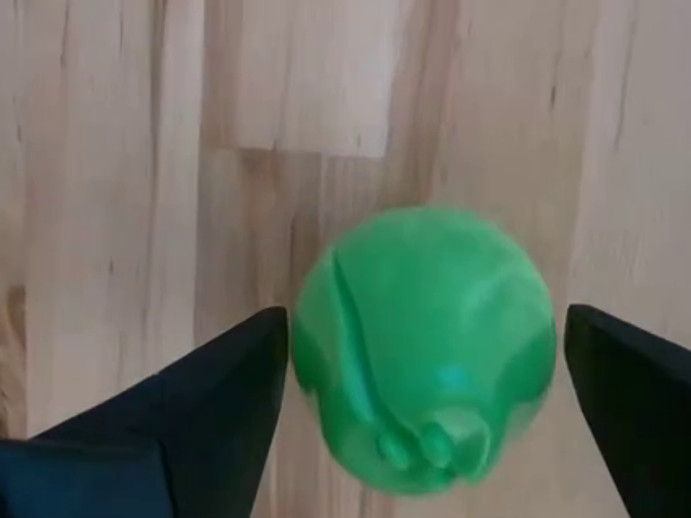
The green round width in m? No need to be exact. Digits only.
0.05

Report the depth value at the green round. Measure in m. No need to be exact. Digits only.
0.08

